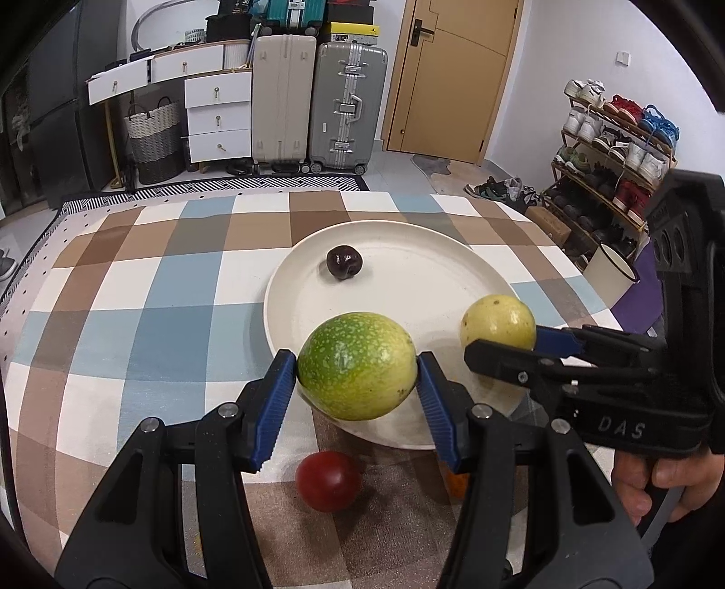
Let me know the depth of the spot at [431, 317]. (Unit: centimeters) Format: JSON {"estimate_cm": 20.9}
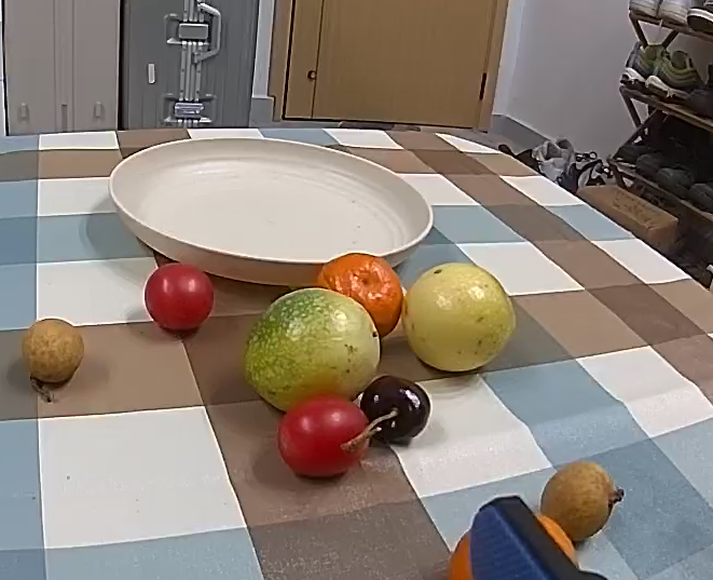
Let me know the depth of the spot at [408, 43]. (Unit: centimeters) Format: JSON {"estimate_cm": 235.6}
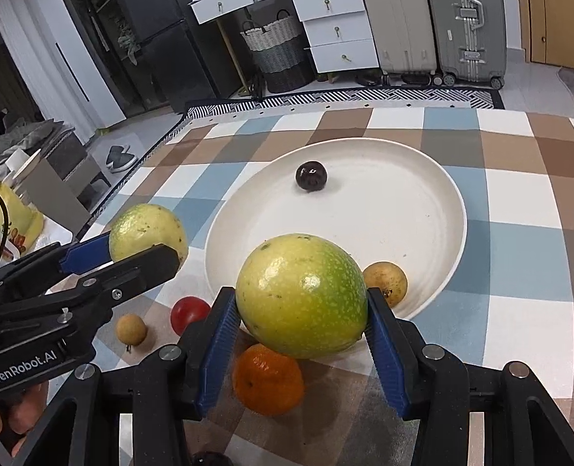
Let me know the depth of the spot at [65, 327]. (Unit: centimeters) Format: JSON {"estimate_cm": 8.3}
